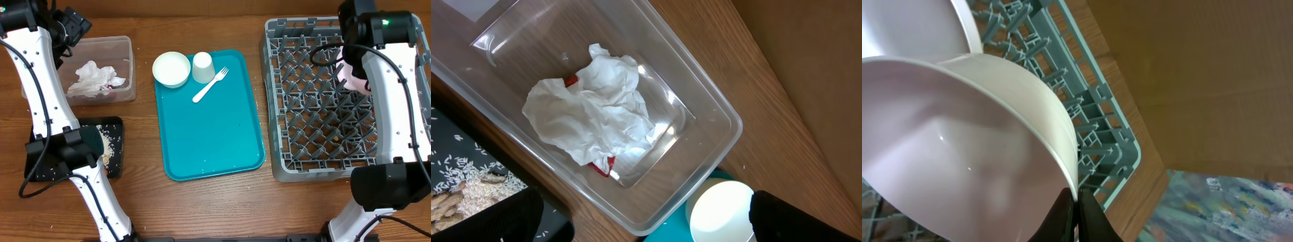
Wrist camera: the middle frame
Please check if the fingers are aligned to the napkins near x=593, y=107 within 1 in. Yes or no?
No.
Please check if the fingers are aligned to the red wrapper near x=603, y=166 within 2 in. Yes or no?
No.
Fingertips: closer than 30 in to the white bowl near x=720, y=211? Yes or no?
Yes.
Compute the lateral displacement of the black tray near x=447, y=134 from the center of the fingertips. Round it.
10 in to the left.
